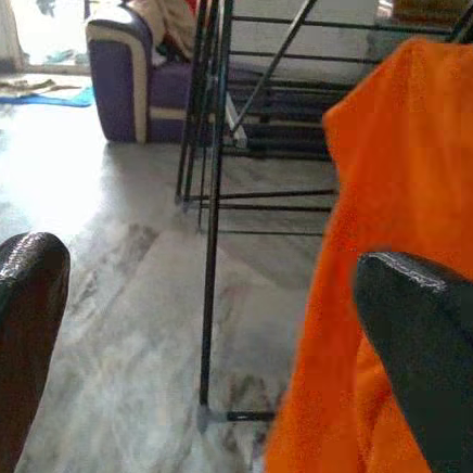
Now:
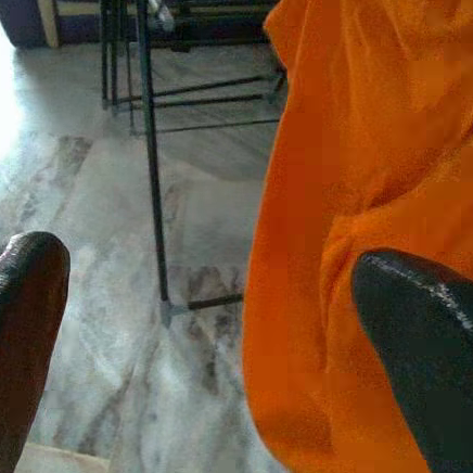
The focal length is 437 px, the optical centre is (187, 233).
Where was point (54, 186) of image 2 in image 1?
[117, 269]
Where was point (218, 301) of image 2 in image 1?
[259, 415]
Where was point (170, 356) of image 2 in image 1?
[200, 468]
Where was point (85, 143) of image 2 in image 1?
[152, 233]
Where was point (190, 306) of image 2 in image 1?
[229, 416]
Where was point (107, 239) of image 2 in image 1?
[158, 329]
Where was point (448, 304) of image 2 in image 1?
on the gripper
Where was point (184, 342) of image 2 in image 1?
[217, 455]
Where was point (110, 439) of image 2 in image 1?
out of view
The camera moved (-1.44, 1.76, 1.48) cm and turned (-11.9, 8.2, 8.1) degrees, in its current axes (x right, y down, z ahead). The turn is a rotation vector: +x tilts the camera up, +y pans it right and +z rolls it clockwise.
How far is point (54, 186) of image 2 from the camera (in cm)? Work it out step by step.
Same point in image 1: (117, 269)
Lens distortion: small
Without the rotation = (117, 269) rotated by (11.9, -8.2, -8.1) degrees = (50, 192)
Shift in y = 192 - 186 = 6 px, too small to triangulate
Depth by eye: about 115.1 cm
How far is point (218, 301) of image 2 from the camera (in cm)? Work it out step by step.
Same point in image 1: (259, 415)
Lens distortion: small
Without the rotation = (259, 415) rotated by (11.9, -8.2, -8.1) degrees = (210, 307)
Shift in x = 210 - 218 = -8 px, too small to triangulate
Depth by eye: about 90.6 cm
